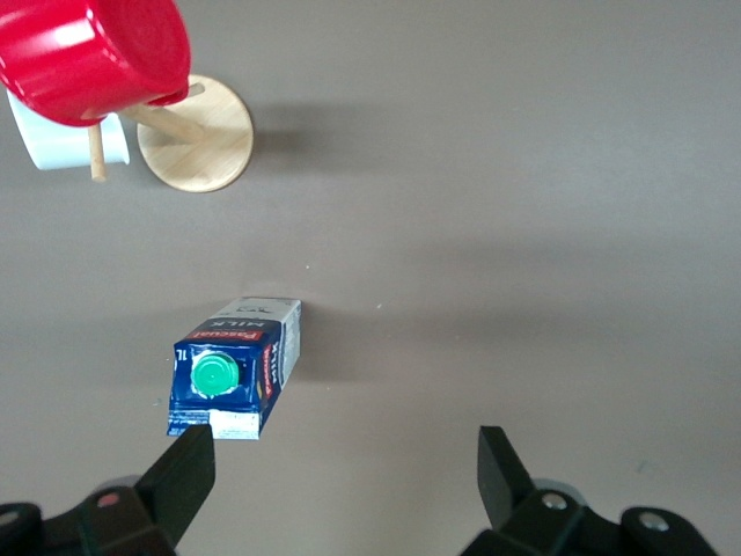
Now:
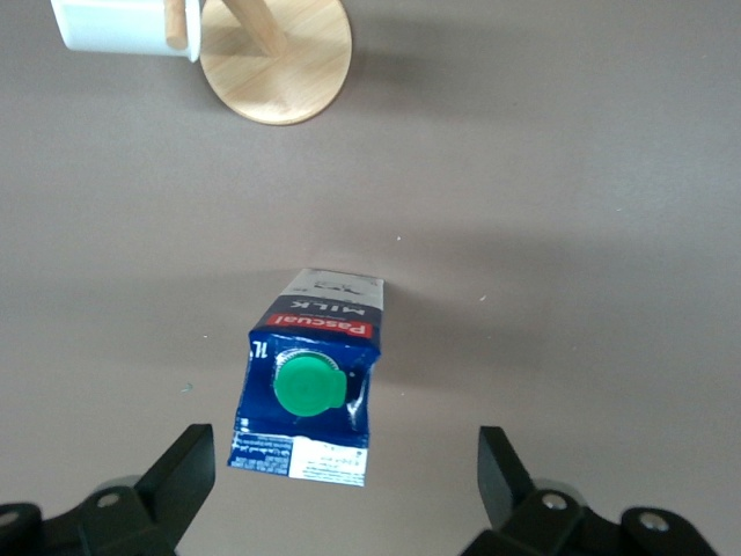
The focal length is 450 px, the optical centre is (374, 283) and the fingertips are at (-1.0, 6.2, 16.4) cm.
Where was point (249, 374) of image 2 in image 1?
[176, 372]
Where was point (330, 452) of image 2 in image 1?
[234, 418]
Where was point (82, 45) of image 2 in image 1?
[48, 166]
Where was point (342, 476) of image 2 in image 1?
[243, 434]
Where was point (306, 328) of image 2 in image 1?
[214, 338]
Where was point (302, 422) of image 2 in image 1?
[213, 400]
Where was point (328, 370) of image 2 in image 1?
[227, 364]
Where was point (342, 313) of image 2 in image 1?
[245, 326]
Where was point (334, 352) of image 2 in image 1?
[231, 352]
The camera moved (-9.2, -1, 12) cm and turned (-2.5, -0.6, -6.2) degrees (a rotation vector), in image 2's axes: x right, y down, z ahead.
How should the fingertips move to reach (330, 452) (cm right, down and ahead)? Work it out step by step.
In image 1: (234, 418)
Lens distortion: small
Corrected for the turn = (234, 418) rotated by (2.5, 0.6, 6.2) degrees = (228, 381)
Shift in x = 228 - 330 = -102 px
Pixels from centre = 228 - 374 = -146 px
Depth = (focal length * move right - pixels from centre * move ahead) / shift = (450 * (-9.2) - (-146) * 12) / (-102) = (-4140 - (-1752)) / (-102) = -2388 / (-102) = 23.4 cm
Right of the camera = (x - centre x) * depth / focal length = (330 - 374) * 23.4 / 450 = -2.3 cm
Down from the camera = (y - centre y) * depth / focal length = (452 - 283) * 23.4 / 450 = 8.8 cm
Offset = (right, down, depth) - fingertips = (-2.3, 8.8, 23.4) - (-1.0, 6.2, 16.4) = (-1.3, 2.6, 7.0) cm
Would closing now pinch that exact spot? no
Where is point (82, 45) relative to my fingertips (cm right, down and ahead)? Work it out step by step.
In image 1: (48, 166)
Lens distortion: small
Corrected for the turn = (48, 166) rotated by (2.5, 0.6, 6.2) degrees = (66, 111)
Shift in y = 111 - 45 = 66 px
Pixels from centre = 111 - 283 = -172 px
Depth = (focal length * move down - pixels from centre * move ahead) / shift = (450 * (-1) - (-172) * 12) / 66 = (-450 - (-2064)) / 66 = 1614 / 66 = 24.5 cm
Right of the camera ≈ -16.1 cm
Down from the camera ≈ -13.1 cm
Offset = (right, down, depth) - fingertips = (-16.1, -13.1, 24.5) - (-1.0, 6.2, 16.4) = (-15.1, -19.3, 8.1) cm
Would closing now pinch that exact spot? no
